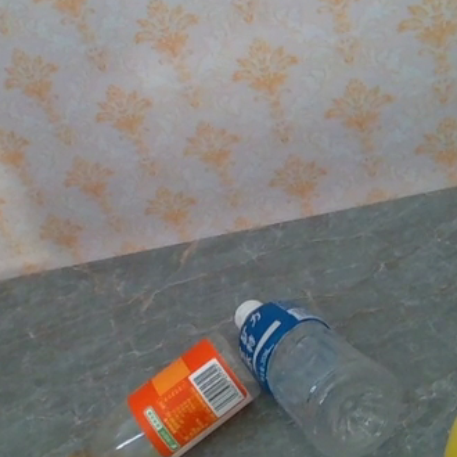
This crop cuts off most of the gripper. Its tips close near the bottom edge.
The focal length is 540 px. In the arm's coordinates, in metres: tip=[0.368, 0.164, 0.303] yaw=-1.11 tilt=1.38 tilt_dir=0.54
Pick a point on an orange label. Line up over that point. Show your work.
Orange label: at (191, 409)
Spot straight below the gripper: below the image
Offset right in the image ≈ -0.085 m
Offset up in the image ≈ 0.174 m
Image right, in the arm's axes = (cos(yaw), sin(yaw)) = (cos(-1.11), sin(-1.11)) = (0.445, -0.896)
Image up, in the arm's axes = (-sin(yaw), cos(yaw)) = (0.896, 0.445)
Move = offset right · image right + offset up · image up = -0.085 · (0.445, -0.896) + 0.174 · (0.896, 0.445) = (0.118, 0.154) m
New position = tip + move = (0.368, 0.164) + (0.118, 0.154) = (0.486, 0.318) m
Length of the move = √(0.118² + 0.154²) = 0.194 m
Already lined up (within 0.02 m)? 0.194 ≥ 0.02, so no
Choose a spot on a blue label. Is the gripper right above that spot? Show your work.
Blue label: at (265, 338)
Spot straight below the gripper: below the image
Offset right in the image ≈ -0.023 m
Offset up in the image ≈ 0.209 m
Image right, in the arm's axes = (cos(yaw), sin(yaw)) = (cos(-1.11), sin(-1.11)) = (0.445, -0.896)
Image up, in the arm's axes = (-sin(yaw), cos(yaw)) = (0.896, 0.445)
Move = offset right · image right + offset up · image up = -0.023 · (0.445, -0.896) + 0.209 · (0.896, 0.445) = (0.177, 0.114) m
New position = tip + move = (0.368, 0.164) + (0.177, 0.114) = (0.545, 0.278) m
Length of the move = √(0.177² + 0.114²) = 0.211 m
Lined up (within 0.02 m)? 0.211 ≥ 0.02, so no
